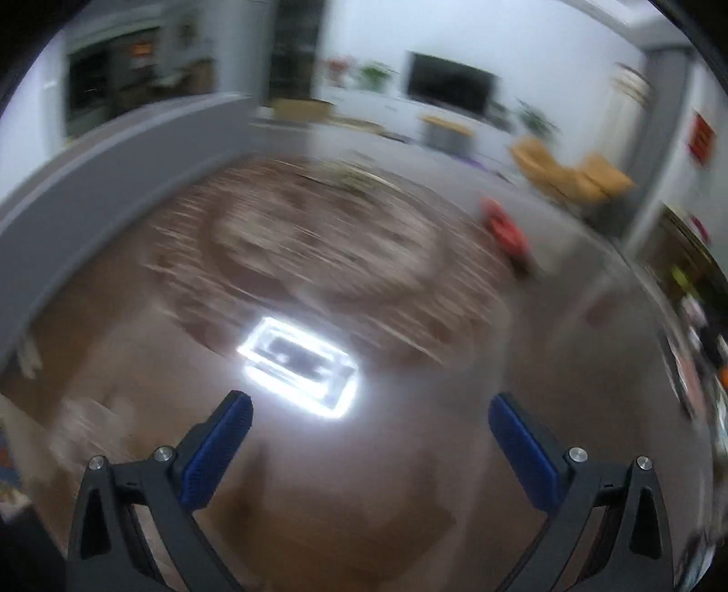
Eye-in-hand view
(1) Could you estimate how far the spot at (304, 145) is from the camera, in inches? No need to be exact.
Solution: 15 in
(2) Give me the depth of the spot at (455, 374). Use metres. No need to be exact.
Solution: 0.16 m
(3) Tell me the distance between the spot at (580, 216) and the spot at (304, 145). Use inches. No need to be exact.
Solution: 102 in
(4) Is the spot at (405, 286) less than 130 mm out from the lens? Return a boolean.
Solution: false
